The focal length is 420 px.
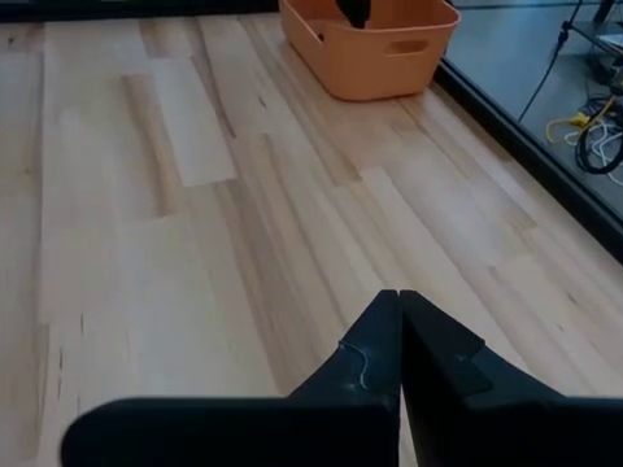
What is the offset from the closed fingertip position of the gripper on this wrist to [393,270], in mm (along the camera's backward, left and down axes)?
(-180, -35, 6)

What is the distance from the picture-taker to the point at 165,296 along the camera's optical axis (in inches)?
10.42

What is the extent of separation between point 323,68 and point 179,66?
15.0 centimetres

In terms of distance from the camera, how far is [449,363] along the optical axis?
6.5cm

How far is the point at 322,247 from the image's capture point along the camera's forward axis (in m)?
0.297

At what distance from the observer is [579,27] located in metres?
2.535

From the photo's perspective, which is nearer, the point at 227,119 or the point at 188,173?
the point at 188,173

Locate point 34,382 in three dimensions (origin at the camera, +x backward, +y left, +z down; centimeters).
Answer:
(-22.8, 14.0, 7.6)

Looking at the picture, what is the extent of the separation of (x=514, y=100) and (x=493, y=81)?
0.651ft

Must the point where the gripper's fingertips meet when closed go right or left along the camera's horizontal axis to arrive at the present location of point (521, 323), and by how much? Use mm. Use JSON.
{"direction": "right", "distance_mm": 115}

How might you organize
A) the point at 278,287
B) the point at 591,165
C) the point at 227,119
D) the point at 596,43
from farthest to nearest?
the point at 596,43, the point at 591,165, the point at 227,119, the point at 278,287

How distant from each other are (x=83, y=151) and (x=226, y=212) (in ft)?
0.433

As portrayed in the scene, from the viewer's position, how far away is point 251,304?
26.4 centimetres

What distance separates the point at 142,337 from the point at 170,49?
34.6cm

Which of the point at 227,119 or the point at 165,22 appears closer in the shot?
the point at 227,119

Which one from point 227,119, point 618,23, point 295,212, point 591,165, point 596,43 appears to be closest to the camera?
point 295,212

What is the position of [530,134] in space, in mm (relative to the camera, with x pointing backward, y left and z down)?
(-379, -206, -94)

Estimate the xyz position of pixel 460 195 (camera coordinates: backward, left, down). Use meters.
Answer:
(-0.343, -0.124, -0.032)

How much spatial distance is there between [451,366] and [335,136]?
1.112 ft

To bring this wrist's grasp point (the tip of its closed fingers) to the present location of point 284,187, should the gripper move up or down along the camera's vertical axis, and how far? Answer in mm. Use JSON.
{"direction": "up", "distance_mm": 55}

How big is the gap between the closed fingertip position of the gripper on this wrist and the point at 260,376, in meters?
0.148

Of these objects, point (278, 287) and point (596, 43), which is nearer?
point (278, 287)

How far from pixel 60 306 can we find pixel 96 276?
0.025 meters

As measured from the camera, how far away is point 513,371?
62 mm

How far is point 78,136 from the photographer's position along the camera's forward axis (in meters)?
0.361

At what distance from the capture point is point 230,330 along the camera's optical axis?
25.2 centimetres

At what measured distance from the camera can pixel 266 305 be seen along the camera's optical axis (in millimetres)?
264
